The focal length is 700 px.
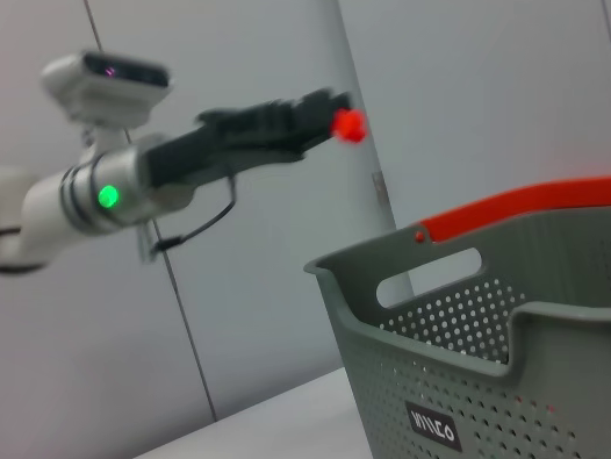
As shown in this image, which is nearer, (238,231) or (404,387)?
(404,387)

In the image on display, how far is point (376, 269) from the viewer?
0.616 metres

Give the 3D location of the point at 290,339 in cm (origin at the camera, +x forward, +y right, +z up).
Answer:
(91.3, -1.9, -14.3)

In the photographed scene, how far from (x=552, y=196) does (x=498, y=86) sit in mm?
131

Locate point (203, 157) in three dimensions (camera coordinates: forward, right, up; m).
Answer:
(0.501, -0.073, 0.052)

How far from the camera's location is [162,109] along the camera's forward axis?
842mm

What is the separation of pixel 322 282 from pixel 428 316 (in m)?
0.149

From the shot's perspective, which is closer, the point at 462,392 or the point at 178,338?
the point at 462,392

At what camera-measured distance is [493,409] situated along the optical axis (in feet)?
1.222

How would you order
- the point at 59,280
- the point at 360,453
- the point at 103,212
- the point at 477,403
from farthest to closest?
the point at 59,280, the point at 360,453, the point at 103,212, the point at 477,403

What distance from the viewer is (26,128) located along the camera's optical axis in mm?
789

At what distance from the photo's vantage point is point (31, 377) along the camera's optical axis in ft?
2.637

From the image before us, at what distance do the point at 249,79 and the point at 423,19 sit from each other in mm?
231

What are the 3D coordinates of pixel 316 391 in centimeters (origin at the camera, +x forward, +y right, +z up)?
(84.5, 1.3, -19.3)

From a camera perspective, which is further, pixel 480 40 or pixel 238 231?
pixel 238 231

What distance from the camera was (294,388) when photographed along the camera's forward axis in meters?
0.878

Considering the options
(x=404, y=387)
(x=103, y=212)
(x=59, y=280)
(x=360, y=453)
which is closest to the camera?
(x=404, y=387)

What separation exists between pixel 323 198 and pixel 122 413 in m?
0.363

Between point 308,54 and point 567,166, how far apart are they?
38.3 centimetres

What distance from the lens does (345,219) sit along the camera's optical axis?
36.69 inches

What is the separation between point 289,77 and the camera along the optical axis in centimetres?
89.6

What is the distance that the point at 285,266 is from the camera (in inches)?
35.69

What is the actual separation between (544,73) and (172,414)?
0.570 metres
